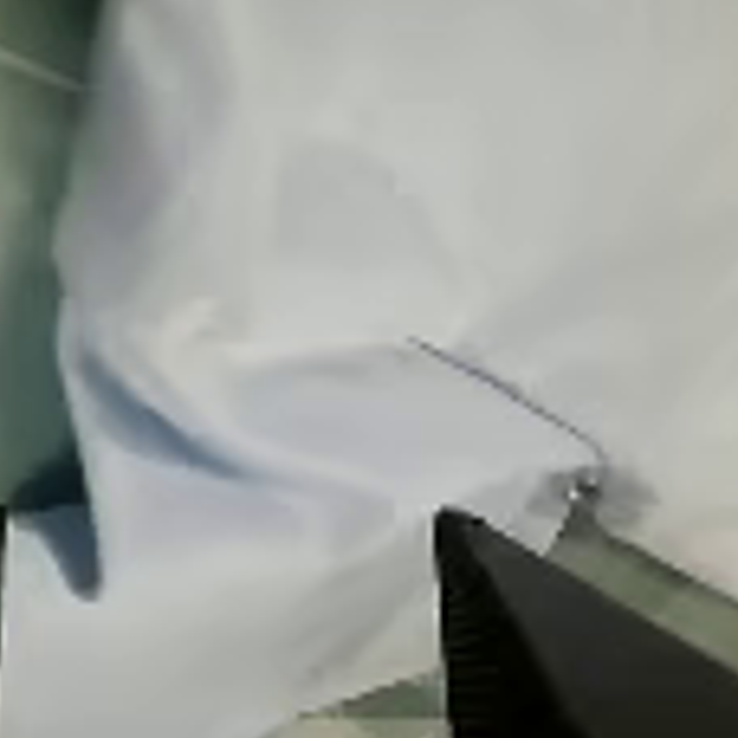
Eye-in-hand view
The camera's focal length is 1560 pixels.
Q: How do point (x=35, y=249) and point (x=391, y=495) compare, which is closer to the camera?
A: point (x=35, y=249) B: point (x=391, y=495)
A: A
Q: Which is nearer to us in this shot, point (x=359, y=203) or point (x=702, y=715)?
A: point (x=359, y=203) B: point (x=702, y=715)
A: B
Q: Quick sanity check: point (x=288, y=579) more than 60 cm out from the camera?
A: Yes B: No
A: B
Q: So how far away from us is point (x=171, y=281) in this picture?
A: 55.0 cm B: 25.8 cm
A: B
